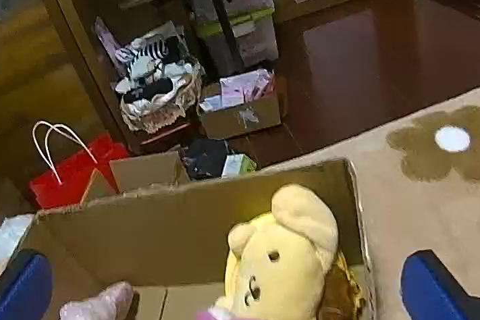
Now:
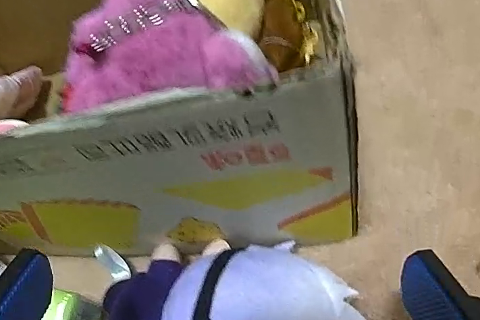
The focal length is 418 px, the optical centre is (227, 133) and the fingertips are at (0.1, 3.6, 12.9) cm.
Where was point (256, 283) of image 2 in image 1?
out of view
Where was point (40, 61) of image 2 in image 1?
[128, 276]
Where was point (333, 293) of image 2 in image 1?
out of view
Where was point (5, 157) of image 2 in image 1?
out of view
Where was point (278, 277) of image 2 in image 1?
out of view
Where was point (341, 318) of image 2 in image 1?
out of view
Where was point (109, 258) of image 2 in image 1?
out of view
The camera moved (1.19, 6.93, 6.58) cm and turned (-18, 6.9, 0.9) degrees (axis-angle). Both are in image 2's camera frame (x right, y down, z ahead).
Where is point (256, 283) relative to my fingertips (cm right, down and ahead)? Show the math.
In image 1: out of view, so can't triangulate
Depth by eye ≈ 13.5 cm
Right of the camera ≈ 1.0 cm
Down from the camera ≈ 5.1 cm
From the fingertips = (right, down, depth) - fingertips = (1.0, 5.1, 13.5) - (0.1, 3.6, 12.9) = (0.9, 1.5, 0.6) cm
If I closed now, would that point be between the fingertips? maybe
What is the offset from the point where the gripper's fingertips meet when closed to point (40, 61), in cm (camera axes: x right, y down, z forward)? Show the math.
In image 1: (128, 276)
Lens distortion: too large to triangulate
Depth by eye ≈ 28.1 cm
Right of the camera ≈ -13.7 cm
Down from the camera ≈ -5.3 cm
From the fingertips = (right, down, depth) - fingertips = (-13.7, -5.3, 28.1) - (0.1, 3.6, 12.9) = (-13.8, -8.9, 15.2) cm
If I closed now, would that point be between the fingertips? no
